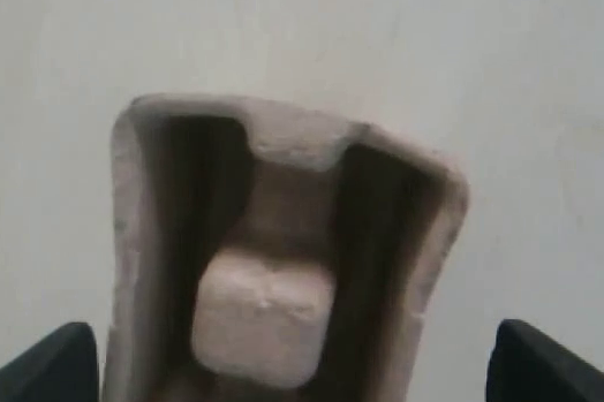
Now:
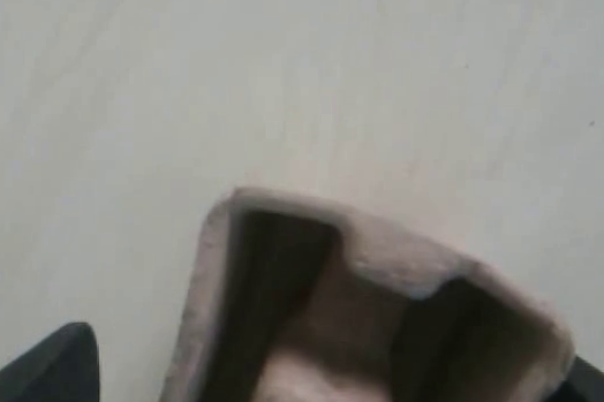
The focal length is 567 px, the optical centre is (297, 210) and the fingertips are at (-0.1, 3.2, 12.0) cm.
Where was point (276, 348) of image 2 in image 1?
[217, 248]
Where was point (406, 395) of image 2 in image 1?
[365, 273]
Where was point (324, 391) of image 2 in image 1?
[260, 274]
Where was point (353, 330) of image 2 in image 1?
[289, 218]
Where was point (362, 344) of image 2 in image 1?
[300, 228]
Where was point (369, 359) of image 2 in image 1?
[308, 241]
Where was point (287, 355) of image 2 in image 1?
[228, 250]
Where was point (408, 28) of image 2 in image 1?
out of view
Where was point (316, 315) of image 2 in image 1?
[254, 212]
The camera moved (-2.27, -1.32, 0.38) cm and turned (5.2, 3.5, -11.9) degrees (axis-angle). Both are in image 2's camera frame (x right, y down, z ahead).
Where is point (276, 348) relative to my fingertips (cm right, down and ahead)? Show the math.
Same point in image 1: (217, 248)
Lens distortion: small
Without the rotation = (217, 248) rotated by (-5.2, -3.5, 11.9) degrees = (169, 279)
Parallax in x = 169 - 276 = -107 px
Pixels from centre = 169 - 297 = -128 px
Depth = (focal length * move right - pixels from centre * move ahead) / parallax = (567 * (-2.27) - (-128) * 0.38) / (-107) = (-1287.09 - (-48.64)) / (-107) = -1238.45 / (-107) = 11.6 cm
Right of the camera = (x - centre x) * depth / focal length = (276 - 297) * 11.6 / 567 = -0.4 cm
Down from the camera = (y - centre y) * depth / focal length = (348 - 210) * 11.6 / 567 = 2.8 cm
From the fingertips = (right, down, depth) - fingertips = (-0.4, 2.8, 11.6) - (-0.1, 3.2, 12.0) = (-0.3, -0.4, -0.4) cm
Is that point where the fingertips would close? yes
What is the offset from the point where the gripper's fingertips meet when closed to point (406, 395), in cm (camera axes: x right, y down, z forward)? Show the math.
Same point in image 1: (365, 273)
Lens distortion: small
Without the rotation = (365, 273) rotated by (-5.2, -3.5, 11.9) degrees = (311, 334)
Parallax in x = 311 - 406 = -95 px
Pixels from centre = 311 - 297 = 14 px
Depth = (focal length * move right - pixels from centre * move ahead) / parallax = (567 * (-2.27) - 14 * 0.38) / (-95) = (-1287.09 - 5.32) / (-95) = -1292.41 / (-95) = 13.6 cm
Right of the camera = (x - centre x) * depth / focal length = (406 - 297) * 13.6 / 567 = 2.6 cm
Down from the camera = (y - centre y) * depth / focal length = (395 - 210) * 13.6 / 567 = 4.4 cm
From the fingertips = (right, down, depth) - fingertips = (2.6, 4.4, 13.6) - (-0.1, 3.2, 12.0) = (2.7, 1.2, 1.6) cm
Is that point where the fingertips would close? maybe
